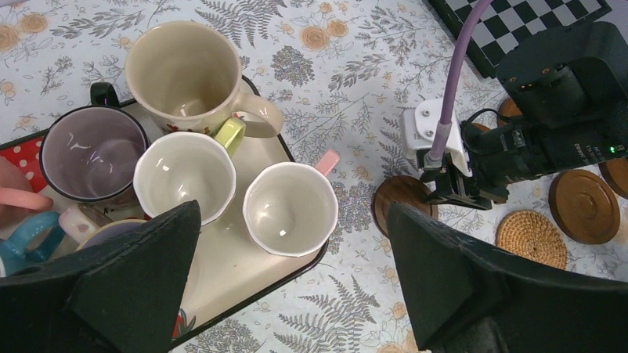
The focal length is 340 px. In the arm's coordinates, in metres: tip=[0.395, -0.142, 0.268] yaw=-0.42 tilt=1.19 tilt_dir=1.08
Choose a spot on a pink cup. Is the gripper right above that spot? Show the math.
Pink cup: pixel (1, 200)
Spot straight below the gripper: (263, 242)
Gap right in the image ≈ -0.210 m
Gap up in the image ≈ 0.029 m
Image right, in the arm's axes = (cos(yaw), sin(yaw)) = (cos(-0.42), sin(-0.42)) = (0.913, -0.408)
Image up, in the arm's axes = (-sin(yaw), cos(yaw)) = (0.408, 0.913)
Move = gap right · image right + gap up · image up = -0.210 · (0.913, -0.408) + 0.029 · (0.408, 0.913) = (-0.180, 0.112) m
Goal = tip + move = (0.395, -0.142) + (-0.180, 0.112) = (0.215, -0.030) m
Length of the move = √((-0.180)² + 0.112²) = 0.212 m
Lined up (within 0.02 m)? 0.212 ≥ 0.02, so no
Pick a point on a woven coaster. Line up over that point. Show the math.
Woven coaster: pixel (527, 233)
Spot straight below the gripper: (263, 242)
Gap right in the image ≈ 0.372 m
Gap up in the image ≈ 0.030 m
Image right, in the arm's axes = (cos(yaw), sin(yaw)) = (cos(-0.42), sin(-0.42)) = (0.913, -0.408)
Image up, in the arm's axes = (-sin(yaw), cos(yaw)) = (0.408, 0.913)
Move = gap right · image right + gap up · image up = 0.372 · (0.913, -0.408) + 0.030 · (0.408, 0.913) = (0.352, -0.124) m
Goal = tip + move = (0.395, -0.142) + (0.352, -0.124) = (0.747, -0.266) m
Length of the move = √(0.352² + (-0.124)²) = 0.373 m
Lined up to begin with (within 0.02 m)? 0.373 ≥ 0.02, so no
